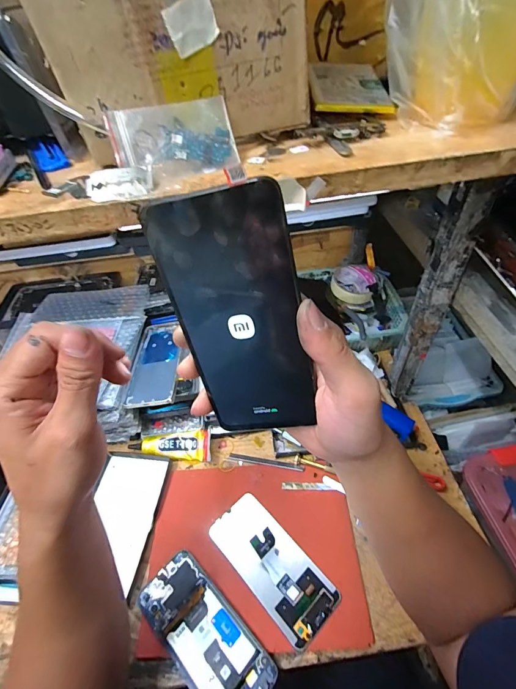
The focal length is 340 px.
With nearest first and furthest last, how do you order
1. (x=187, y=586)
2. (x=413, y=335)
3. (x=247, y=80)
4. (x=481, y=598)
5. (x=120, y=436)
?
1. (x=247, y=80)
2. (x=481, y=598)
3. (x=187, y=586)
4. (x=413, y=335)
5. (x=120, y=436)

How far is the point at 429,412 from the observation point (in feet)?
2.314

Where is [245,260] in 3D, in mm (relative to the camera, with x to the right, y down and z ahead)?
(-7, -44, 181)

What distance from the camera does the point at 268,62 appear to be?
0.750 feet

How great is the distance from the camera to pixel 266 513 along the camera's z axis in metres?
0.450

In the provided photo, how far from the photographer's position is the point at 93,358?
0.648 feet

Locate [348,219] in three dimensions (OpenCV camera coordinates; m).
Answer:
(0.143, -0.196, 0.538)

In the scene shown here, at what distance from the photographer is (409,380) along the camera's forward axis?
0.531 meters

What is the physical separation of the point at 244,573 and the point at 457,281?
422mm

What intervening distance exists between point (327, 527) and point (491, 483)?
0.251 metres

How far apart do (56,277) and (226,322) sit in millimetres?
578

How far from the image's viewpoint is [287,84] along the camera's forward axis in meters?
0.240

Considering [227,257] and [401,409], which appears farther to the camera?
[401,409]

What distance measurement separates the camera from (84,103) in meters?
0.229

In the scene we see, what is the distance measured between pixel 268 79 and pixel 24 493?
0.305 meters

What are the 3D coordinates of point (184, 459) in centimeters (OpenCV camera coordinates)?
(-11.0, 17.1, 51.1)

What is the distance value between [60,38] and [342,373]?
0.852 feet

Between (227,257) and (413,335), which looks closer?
(227,257)

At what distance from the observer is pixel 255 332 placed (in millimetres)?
204

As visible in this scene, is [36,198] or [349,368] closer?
[349,368]

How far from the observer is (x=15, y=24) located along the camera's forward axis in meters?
0.223

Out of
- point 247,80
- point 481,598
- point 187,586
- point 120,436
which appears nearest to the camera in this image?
point 247,80

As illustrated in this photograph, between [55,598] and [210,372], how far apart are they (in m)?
0.188
